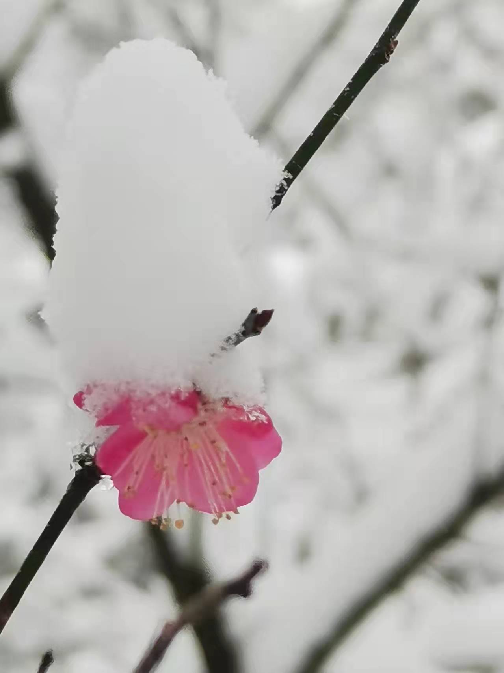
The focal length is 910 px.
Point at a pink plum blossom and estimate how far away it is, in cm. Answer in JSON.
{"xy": [181, 450], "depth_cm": 11.5}
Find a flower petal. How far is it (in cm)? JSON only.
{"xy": [135, 473], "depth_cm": 11.2}
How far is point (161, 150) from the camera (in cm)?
9.6
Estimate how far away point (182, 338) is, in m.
0.10
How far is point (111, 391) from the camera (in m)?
0.10
